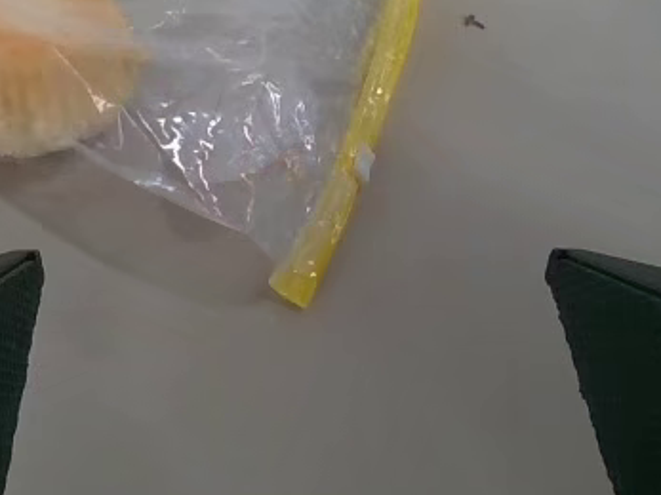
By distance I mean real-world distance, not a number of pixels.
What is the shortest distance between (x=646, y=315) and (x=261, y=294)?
0.099 m

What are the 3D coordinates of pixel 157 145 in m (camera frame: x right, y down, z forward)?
(-0.043, -0.025, 0.181)

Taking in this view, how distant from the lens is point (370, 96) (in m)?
0.194

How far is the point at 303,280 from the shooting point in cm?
17.0

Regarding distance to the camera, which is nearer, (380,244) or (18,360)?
(18,360)

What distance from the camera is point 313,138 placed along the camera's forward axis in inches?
7.40

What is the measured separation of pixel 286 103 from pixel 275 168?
19mm

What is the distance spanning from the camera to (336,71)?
0.667ft

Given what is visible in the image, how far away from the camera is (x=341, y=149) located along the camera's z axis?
0.185m

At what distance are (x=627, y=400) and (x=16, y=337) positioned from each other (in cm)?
7.0

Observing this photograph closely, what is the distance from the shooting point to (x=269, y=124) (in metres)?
0.187

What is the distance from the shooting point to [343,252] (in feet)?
0.595

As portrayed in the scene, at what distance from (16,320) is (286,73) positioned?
12.6cm

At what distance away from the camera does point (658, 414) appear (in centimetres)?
8.3

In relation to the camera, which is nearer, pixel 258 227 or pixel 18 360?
pixel 18 360

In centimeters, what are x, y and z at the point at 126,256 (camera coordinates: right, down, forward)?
(-4.8, 0.2, 17.2)

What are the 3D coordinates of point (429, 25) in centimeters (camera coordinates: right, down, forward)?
(3.1, -7.0, 23.9)

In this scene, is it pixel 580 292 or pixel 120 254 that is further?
pixel 120 254

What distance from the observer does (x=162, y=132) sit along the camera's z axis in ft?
0.598

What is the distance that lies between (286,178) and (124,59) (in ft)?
0.166

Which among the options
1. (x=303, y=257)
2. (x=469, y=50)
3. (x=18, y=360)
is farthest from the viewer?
(x=469, y=50)

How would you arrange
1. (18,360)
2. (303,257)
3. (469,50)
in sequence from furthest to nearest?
(469,50)
(303,257)
(18,360)

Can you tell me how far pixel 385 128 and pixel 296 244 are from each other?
52 mm
